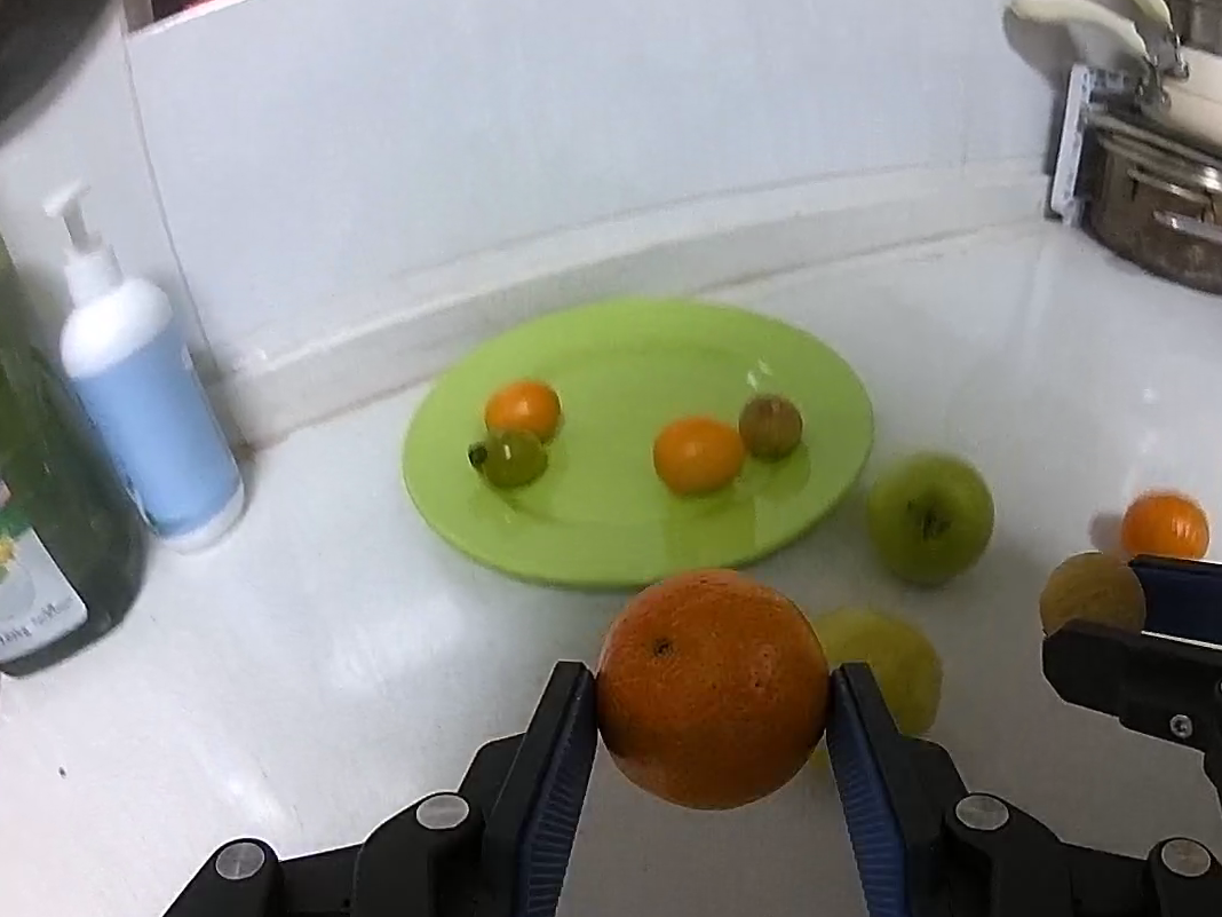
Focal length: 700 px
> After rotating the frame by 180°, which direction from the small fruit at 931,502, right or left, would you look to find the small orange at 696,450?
right
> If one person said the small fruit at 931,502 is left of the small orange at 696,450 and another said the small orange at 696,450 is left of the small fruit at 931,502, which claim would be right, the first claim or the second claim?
the second claim
